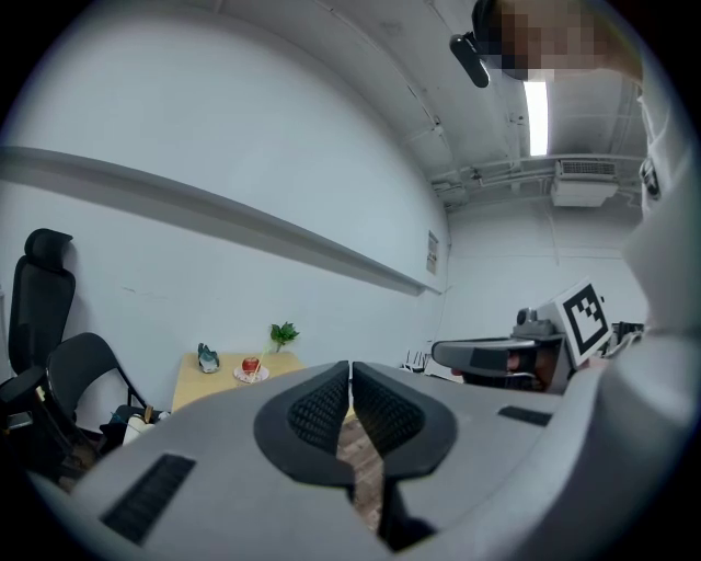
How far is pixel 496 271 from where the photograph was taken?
7.069 ft

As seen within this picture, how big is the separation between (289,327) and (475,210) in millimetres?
3577

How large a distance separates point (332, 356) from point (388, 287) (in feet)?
3.030

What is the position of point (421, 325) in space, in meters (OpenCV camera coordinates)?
(1.067, 0.699, 2.375)

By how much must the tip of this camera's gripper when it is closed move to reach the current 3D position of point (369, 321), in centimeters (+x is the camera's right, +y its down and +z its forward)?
(16.8, 34.6, 145.7)

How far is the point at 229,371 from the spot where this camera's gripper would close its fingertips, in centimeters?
82.4

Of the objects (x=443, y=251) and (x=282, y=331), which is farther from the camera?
(x=443, y=251)

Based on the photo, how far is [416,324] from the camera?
2.292 m

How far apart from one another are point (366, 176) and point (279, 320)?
4.287ft

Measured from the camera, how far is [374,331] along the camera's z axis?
162.1 cm

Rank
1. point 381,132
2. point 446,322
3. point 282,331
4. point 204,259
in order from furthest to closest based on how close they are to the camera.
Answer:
point 446,322, point 381,132, point 282,331, point 204,259

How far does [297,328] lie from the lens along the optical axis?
41.75 inches

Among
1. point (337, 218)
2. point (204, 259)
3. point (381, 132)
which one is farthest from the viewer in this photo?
point (381, 132)

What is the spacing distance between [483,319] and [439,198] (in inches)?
87.92

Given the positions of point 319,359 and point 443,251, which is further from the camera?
point 443,251

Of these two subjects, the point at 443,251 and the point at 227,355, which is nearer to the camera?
the point at 227,355

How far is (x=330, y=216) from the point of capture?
1024 millimetres

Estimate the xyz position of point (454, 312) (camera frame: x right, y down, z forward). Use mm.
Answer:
(1721, 545, 2492)

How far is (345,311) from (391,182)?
1.372m

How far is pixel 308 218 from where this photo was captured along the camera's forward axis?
915 millimetres

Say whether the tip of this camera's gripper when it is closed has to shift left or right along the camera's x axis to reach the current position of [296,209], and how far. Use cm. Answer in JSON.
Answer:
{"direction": "left", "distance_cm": 31.7}

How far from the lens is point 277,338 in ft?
3.059

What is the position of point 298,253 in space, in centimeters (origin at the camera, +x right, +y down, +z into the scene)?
(-35.0, -17.8, 105.6)

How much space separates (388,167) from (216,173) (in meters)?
1.546

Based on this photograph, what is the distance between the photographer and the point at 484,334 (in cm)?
206.0

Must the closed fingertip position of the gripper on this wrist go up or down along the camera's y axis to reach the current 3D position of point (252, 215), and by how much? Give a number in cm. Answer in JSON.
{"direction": "up", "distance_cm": 40.6}

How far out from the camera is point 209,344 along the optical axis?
691mm
